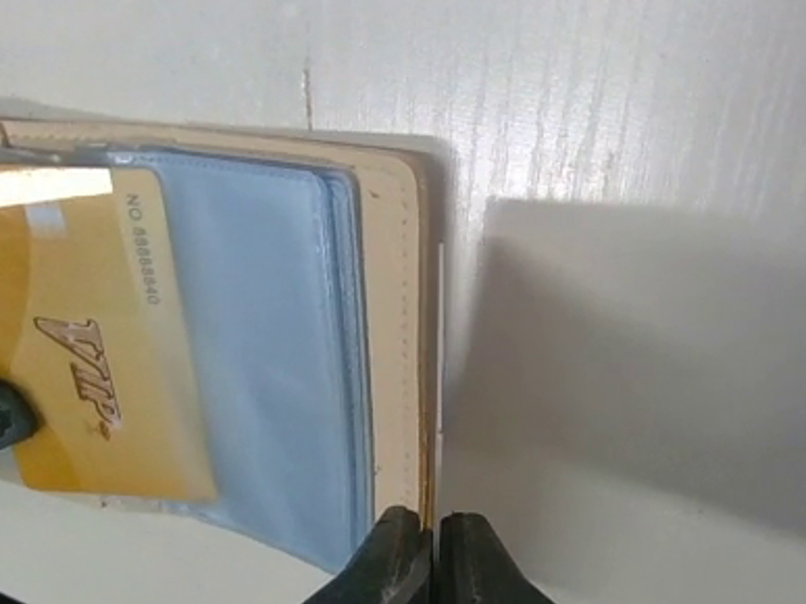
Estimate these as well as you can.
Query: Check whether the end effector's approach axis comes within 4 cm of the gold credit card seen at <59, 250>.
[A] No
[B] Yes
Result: [A]
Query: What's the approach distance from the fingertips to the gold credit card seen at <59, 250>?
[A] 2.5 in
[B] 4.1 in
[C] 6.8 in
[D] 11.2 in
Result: [A]
